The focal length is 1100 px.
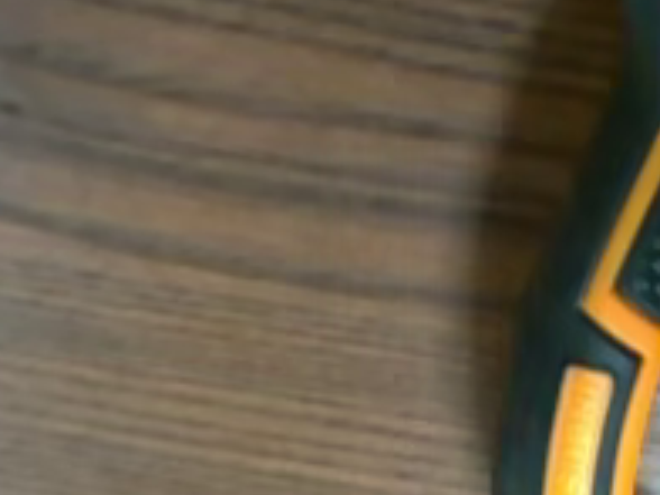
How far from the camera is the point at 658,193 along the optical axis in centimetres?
10.0

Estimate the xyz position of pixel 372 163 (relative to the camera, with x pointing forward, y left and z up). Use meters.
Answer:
(0.126, -0.005, 0.009)

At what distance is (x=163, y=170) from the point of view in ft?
0.431

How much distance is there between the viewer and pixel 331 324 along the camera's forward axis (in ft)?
0.443

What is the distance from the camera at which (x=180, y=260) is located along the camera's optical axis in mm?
135

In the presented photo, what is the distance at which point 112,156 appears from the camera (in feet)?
0.433

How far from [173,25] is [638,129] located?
5.3 cm

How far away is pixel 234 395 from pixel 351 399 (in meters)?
0.015

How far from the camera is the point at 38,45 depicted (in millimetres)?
129

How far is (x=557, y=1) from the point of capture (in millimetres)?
115

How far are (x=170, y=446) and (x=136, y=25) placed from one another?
55 millimetres

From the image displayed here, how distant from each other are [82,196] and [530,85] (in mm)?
54

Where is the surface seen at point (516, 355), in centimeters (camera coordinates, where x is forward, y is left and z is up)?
(11.4, -2.0, -1.1)

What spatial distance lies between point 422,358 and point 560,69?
3.9 centimetres

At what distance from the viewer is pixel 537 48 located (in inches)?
4.61

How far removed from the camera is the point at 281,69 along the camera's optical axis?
12.4 cm

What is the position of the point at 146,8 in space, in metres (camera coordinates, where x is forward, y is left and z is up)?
(0.124, 0.019, 0.026)

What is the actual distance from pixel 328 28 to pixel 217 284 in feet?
0.113
